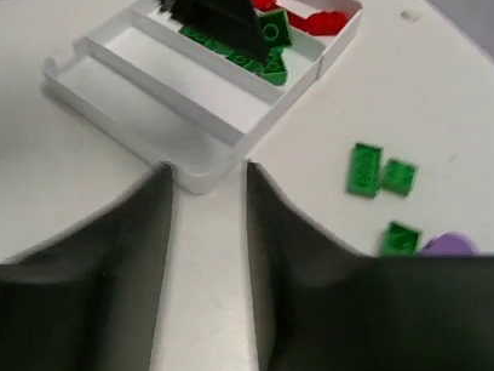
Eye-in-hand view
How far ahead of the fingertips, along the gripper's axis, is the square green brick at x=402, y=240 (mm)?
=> ~123 millimetres
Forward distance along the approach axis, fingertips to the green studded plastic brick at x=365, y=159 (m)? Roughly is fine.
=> ~0.22 metres
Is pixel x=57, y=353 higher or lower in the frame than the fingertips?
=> lower
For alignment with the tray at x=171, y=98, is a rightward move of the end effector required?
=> no
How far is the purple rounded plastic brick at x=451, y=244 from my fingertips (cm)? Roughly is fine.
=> ~38 centimetres
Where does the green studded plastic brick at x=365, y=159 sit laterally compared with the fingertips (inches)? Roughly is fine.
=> right by 6 inches
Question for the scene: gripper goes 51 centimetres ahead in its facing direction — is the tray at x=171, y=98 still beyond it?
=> no
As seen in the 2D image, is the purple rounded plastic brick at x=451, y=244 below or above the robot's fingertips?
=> below
